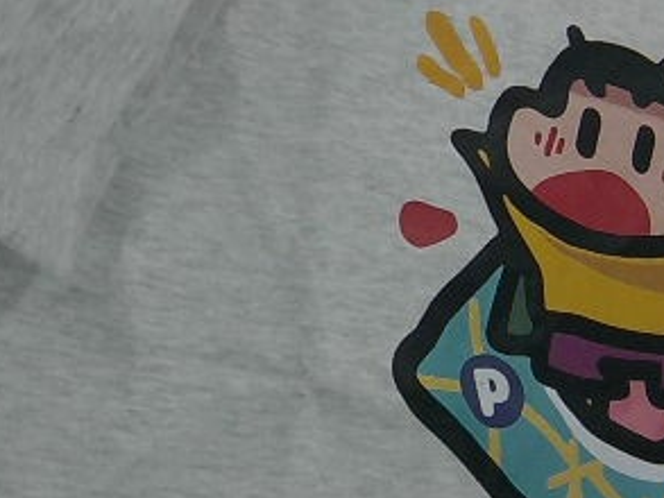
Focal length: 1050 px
Q: Distance of the surface at (338,207) from camera < 10 inches? Format: JSON
A: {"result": false}
Q: what depth is the surface at (522,383) at
I need it in inches. Format: JSON
A: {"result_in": 14.5}
Q: is the surface at (248,417) closer than 20 inches to the camera
Format: JSON
A: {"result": true}
Q: Distance between the surface at (37,232) and the surface at (522,383) please
I need it in inches. Format: JSON
A: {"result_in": 7.1}
